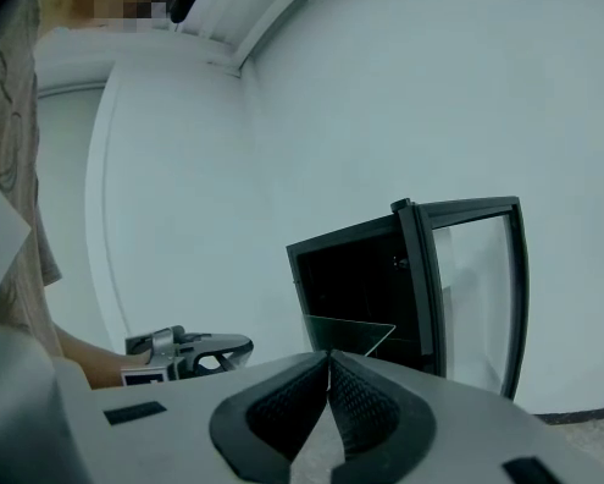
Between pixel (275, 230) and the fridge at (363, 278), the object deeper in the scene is pixel (275, 230).
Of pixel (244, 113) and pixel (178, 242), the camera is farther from pixel (244, 113).
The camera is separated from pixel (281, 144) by 1078 mm.
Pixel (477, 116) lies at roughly 374 mm from the camera.
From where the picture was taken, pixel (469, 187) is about 445 mm away.
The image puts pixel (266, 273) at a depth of 1150 mm.
